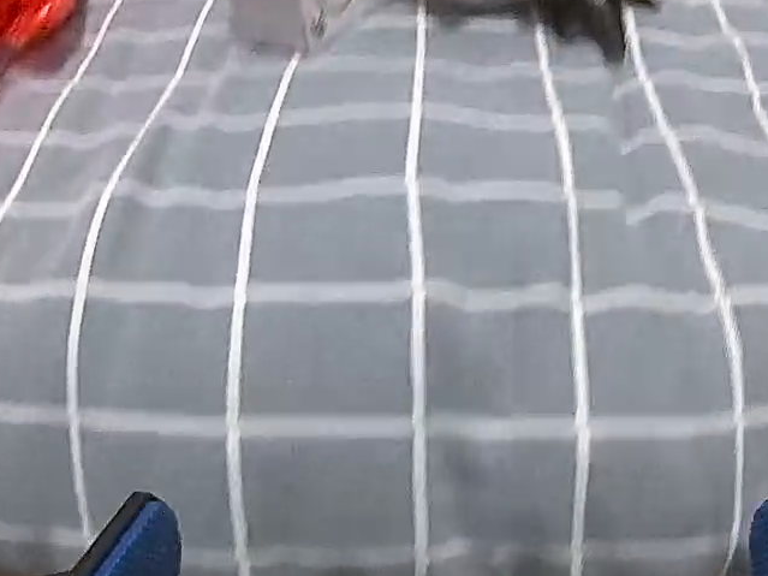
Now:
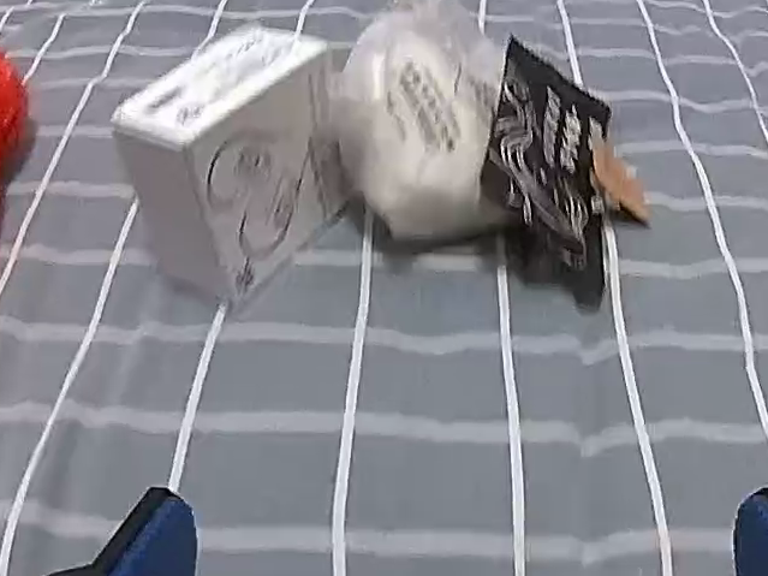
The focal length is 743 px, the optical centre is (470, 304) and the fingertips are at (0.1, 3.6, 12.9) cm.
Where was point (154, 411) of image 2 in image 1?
[241, 115]
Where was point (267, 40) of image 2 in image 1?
out of view
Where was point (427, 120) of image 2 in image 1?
out of view
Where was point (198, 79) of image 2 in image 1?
out of view
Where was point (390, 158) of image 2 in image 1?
out of view
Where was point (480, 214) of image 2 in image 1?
out of view
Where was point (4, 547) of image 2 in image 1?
[94, 222]
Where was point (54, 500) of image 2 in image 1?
[147, 178]
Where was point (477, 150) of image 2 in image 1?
out of view
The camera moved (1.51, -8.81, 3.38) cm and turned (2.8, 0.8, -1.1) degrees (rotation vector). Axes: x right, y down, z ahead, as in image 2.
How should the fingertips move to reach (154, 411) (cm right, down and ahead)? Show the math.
In image 1: (241, 115)
Lens distortion: too large to triangulate
Depth by eye ≈ 21.3 cm
Right of the camera ≈ -9.8 cm
Down from the camera ≈ 3.3 cm
Offset = (right, down, depth) - fingertips = (-9.8, 3.3, 21.3) - (0.1, 3.6, 12.9) = (-9.9, -0.3, 8.4) cm
Is that point where the fingertips would close? no
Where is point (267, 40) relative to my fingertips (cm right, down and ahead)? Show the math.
In image 1: out of view, so can't triangulate
Depth by eye ≈ 24.4 cm
Right of the camera ≈ -7.2 cm
Down from the camera ≈ -9.4 cm
Offset = (right, down, depth) - fingertips = (-7.2, -9.4, 24.4) - (0.1, 3.6, 12.9) = (-7.3, -13.0, 11.5) cm
Is that point where the fingertips would close? no
